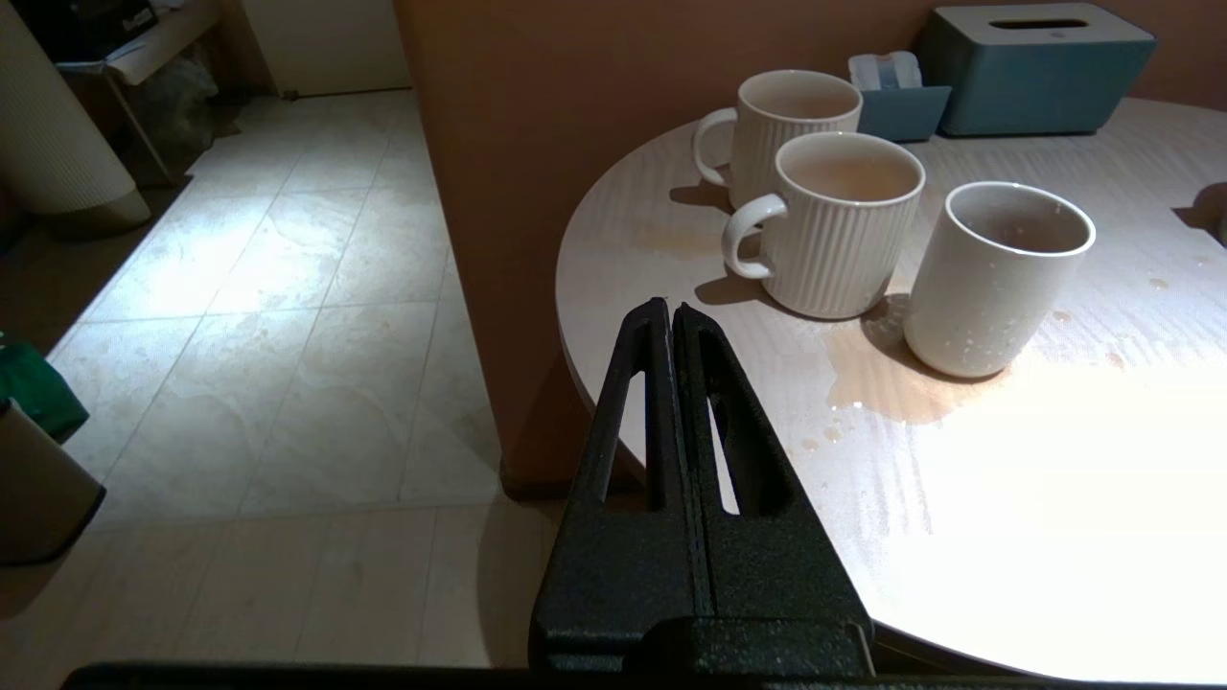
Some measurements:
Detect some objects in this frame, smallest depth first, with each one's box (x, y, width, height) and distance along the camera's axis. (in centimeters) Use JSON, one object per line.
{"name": "white ceramic cup", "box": [904, 182, 192, 196], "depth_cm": 32.9}
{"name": "white ceramic cup", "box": [722, 131, 203, 188], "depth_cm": 37.6}
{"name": "white ceramic cup", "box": [692, 70, 171, 138], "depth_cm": 52.2}
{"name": "teal tissue box", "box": [914, 3, 242, 133], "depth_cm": 57.1}
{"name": "white cylindrical column", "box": [0, 0, 150, 238], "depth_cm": 162.2}
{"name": "clear plastic bag", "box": [130, 46, 88, 113], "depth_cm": 201.8}

